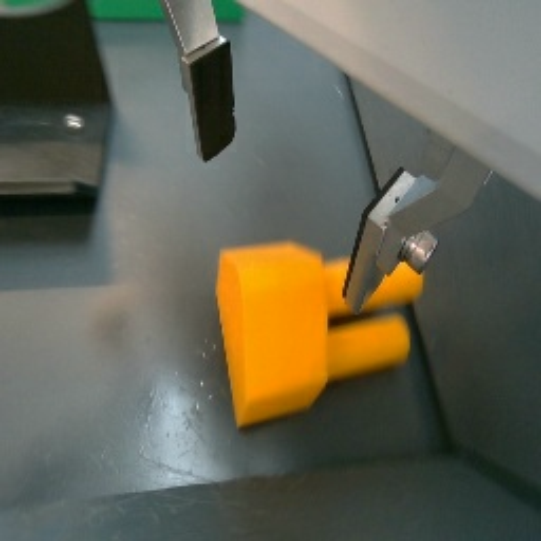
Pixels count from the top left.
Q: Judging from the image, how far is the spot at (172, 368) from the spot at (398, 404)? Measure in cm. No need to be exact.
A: ~13cm
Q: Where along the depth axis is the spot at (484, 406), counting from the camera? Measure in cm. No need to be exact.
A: ~17cm
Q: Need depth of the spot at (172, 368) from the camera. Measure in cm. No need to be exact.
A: ~19cm
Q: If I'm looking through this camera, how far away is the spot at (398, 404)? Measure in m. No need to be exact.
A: ~0.19m
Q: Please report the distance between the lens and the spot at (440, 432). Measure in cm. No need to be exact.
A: ~18cm
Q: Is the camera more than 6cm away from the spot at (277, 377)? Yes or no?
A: yes
